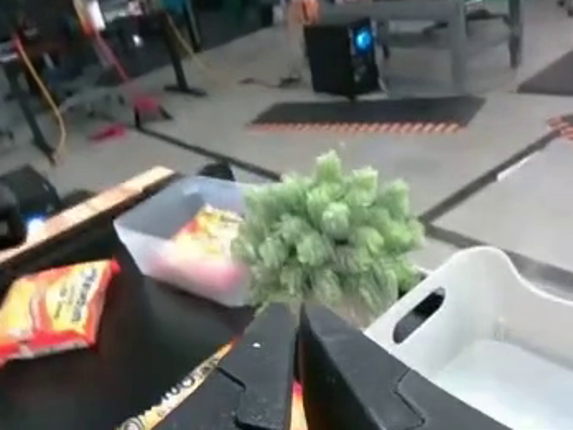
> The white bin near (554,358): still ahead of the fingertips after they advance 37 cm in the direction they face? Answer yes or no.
No
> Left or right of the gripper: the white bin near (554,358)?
Right, I think.
